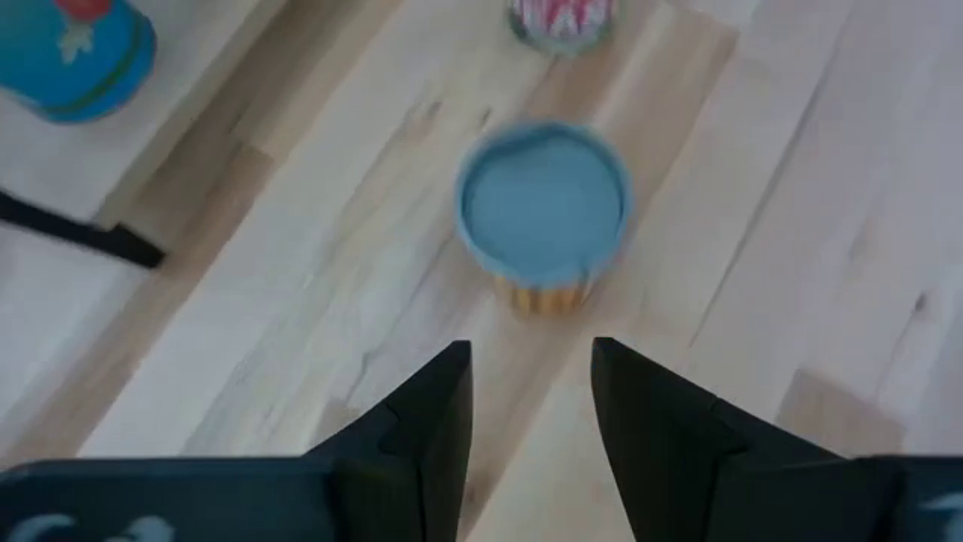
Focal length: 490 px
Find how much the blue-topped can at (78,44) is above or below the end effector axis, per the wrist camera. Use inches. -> up by 3
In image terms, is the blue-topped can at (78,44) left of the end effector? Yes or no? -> yes
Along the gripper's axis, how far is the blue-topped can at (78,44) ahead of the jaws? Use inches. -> 5
